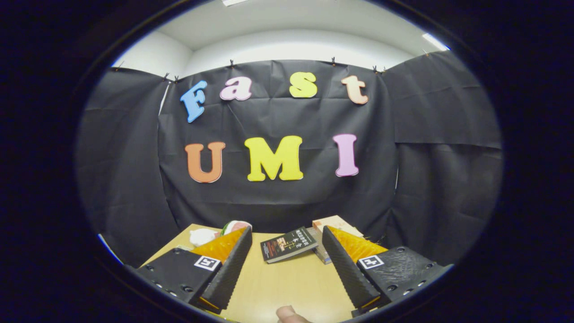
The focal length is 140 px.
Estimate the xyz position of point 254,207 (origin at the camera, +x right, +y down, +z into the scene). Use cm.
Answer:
(-24.4, 32.4, 89.1)

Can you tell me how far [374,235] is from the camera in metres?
0.928

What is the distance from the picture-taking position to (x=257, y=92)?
85.4cm

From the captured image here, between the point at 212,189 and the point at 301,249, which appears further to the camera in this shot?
the point at 212,189

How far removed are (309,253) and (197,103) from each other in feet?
4.385

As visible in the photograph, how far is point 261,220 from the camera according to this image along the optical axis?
0.897 metres

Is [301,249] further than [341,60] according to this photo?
No

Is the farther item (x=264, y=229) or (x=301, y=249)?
(x=264, y=229)

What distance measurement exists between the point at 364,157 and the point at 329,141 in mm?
290

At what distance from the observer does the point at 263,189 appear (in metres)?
0.897

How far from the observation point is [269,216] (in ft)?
2.943

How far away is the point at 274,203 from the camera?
35.22 inches

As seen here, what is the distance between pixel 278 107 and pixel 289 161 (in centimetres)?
40.9

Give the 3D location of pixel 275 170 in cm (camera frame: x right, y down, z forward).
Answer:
(-9.7, 4.4, 89.8)

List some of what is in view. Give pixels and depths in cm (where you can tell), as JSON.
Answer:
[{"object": "dark-covered book", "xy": [288, 244], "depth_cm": 59.3}, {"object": "person", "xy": [289, 315]}, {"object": "light wooden table", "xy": [287, 282]}]

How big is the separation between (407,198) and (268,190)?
0.998m

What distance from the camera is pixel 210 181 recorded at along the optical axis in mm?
879

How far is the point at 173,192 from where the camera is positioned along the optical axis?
845 mm
